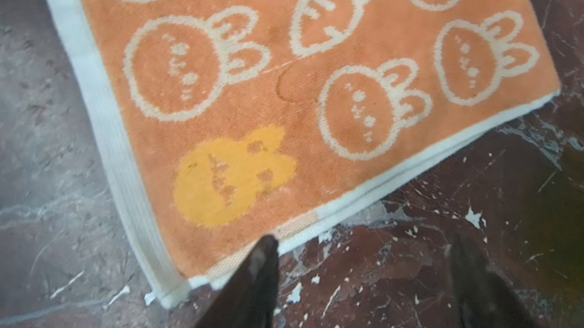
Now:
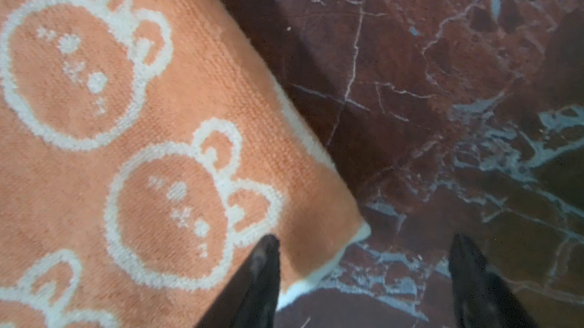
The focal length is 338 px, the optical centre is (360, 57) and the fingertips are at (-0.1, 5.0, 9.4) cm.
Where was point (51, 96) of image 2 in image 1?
out of view
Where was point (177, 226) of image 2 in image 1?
[460, 67]
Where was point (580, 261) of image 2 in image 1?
out of view
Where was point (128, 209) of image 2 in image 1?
[445, 47]
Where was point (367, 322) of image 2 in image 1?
[533, 161]
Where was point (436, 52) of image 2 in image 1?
[579, 27]
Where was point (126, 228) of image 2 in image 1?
[443, 56]
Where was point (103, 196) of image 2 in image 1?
[435, 35]
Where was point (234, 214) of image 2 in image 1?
[505, 60]
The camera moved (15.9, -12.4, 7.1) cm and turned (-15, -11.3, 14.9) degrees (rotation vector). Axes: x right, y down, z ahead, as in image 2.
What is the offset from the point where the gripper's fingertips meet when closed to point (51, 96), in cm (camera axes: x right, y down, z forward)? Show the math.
Same point in image 1: out of view, so can't triangulate
Depth by eye ≈ 11.3 cm
Right of the camera = (x − centre x) × depth ÷ focal length = (51 − 360) × 11.3 ÷ 338 = -10.3 cm
Down from the camera = (y − centre y) × depth ÷ focal length = (96 − 57) × 11.3 ÷ 338 = 1.3 cm
From the fingertips = (right, down, depth) − fingertips = (-10.3, 1.3, 11.3) − (-0.1, 5.0, 9.4) = (-10.2, -3.7, 1.9) cm
Is that point where the fingertips would close? no
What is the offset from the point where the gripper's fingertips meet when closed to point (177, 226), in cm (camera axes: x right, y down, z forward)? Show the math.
Same point in image 1: (460, 67)
Lens distortion: small
Without the rotation = (460, 67) rotated by (15, 11.3, -14.9) degrees = (530, -65)
Shift in x = 530 − 177 = 353 px
Pixels from centre = 530 − 360 = 170 px
Depth = (focal length × move right − pixels from centre × move ahead) ÷ shift = (338 × 15.9 − 170 × 7.1) ÷ 353 = (5374.2 − 1207) ÷ 353 = 4167.2 ÷ 353 = 11.8 cm
Right of the camera ≈ -6.4 cm
Down from the camera ≈ 5.5 cm
From the fingertips = (right, down, depth) − fingertips = (-6.4, 5.5, 11.8) − (-0.1, 5.0, 9.4) = (-6.3, 0.5, 2.4) cm
Is that point where the fingertips would close? no
